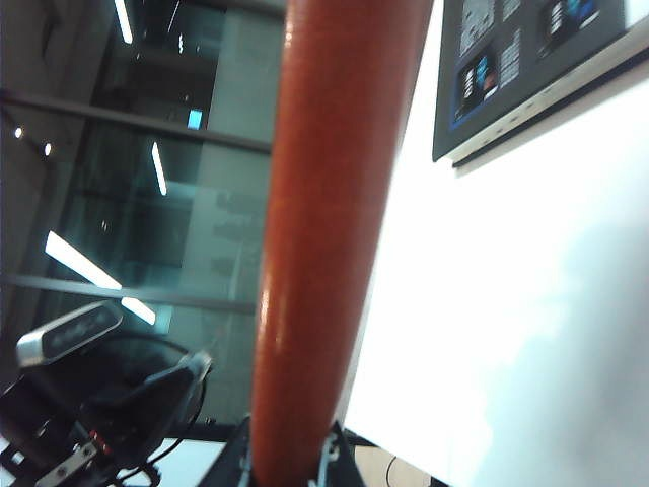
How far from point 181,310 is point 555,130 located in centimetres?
284.6

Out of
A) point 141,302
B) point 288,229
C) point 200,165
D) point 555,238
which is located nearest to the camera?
point 288,229

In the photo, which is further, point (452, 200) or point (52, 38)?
point (52, 38)

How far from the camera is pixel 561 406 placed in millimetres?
232

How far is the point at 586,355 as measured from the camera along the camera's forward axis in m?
0.22

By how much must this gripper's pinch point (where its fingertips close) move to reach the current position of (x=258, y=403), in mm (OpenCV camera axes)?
(-3, -9, -16)

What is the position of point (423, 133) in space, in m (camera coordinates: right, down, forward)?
(0.095, -0.111, 0.470)

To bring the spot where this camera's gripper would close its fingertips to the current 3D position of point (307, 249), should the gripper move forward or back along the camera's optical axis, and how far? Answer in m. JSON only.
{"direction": "back", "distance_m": 0.026}

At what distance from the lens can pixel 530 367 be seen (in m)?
0.26

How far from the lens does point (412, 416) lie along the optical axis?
39.4cm

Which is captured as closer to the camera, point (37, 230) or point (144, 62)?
point (37, 230)

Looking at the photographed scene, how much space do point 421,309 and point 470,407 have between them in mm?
112

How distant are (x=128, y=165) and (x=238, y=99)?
0.88 meters

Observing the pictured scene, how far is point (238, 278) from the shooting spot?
294.3cm

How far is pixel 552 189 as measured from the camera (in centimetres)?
26.7

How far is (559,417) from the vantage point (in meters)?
0.23

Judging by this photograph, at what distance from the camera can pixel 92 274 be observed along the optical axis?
2940mm

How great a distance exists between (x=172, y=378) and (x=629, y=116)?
0.32 metres

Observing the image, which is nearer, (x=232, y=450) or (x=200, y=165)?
(x=232, y=450)

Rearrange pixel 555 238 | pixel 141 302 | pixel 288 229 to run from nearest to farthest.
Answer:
pixel 288 229 < pixel 555 238 < pixel 141 302

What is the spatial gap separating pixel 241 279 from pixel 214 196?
59.2cm

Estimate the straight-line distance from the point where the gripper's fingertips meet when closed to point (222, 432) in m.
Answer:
1.07

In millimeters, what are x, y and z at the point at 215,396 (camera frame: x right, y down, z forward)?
(-690, 925, 2779)

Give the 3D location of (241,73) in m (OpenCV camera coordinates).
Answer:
(-0.634, -1.208, 3.316)

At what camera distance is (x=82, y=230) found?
3.01 metres

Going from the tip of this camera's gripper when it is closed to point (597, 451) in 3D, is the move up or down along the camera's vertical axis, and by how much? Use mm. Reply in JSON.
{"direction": "down", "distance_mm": 57}

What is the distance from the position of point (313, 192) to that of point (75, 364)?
0.37m
